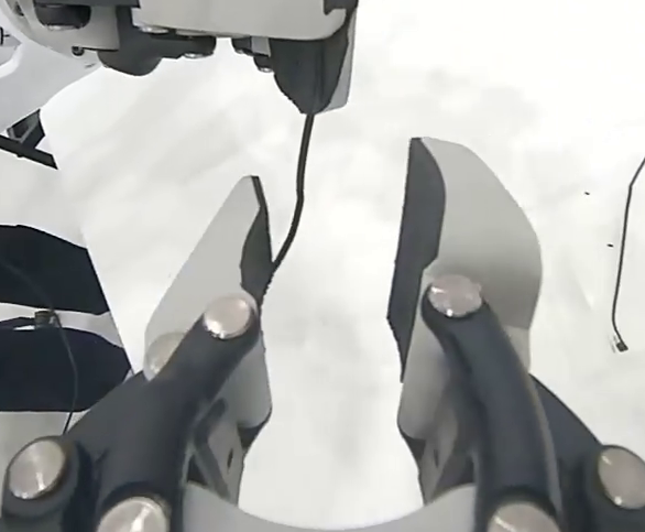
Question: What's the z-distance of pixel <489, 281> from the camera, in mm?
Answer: 89

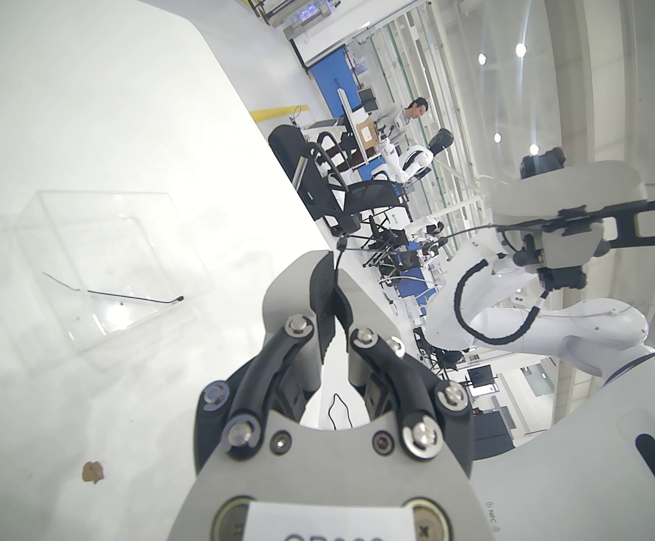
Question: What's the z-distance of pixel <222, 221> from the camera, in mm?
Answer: 323

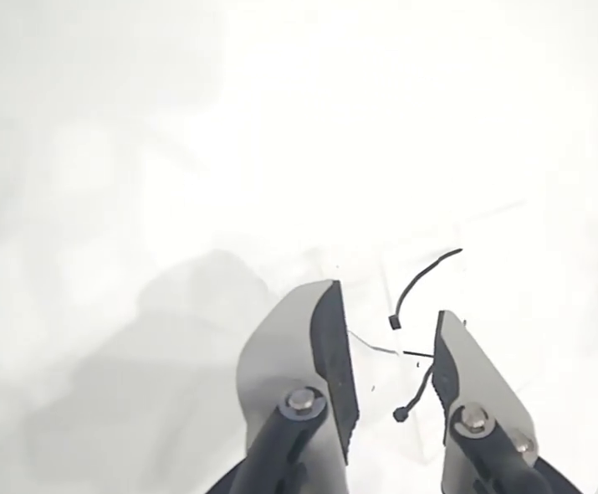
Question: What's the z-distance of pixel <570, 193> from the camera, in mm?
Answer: 265

